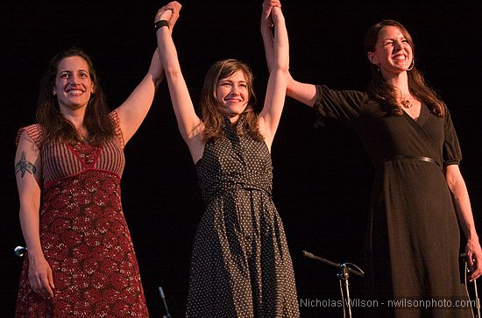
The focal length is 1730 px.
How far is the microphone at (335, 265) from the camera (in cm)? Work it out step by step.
Edge pixels: (303, 255), (363, 272)
Real size across the view: about 32.1 cm
Apparent size = sqrt((363 - 303)^2 + (272 - 255)^2) = 62 px
Distance = focal length * real size / apparent size = 1730 * 32.1 / 62 = 895.7 cm
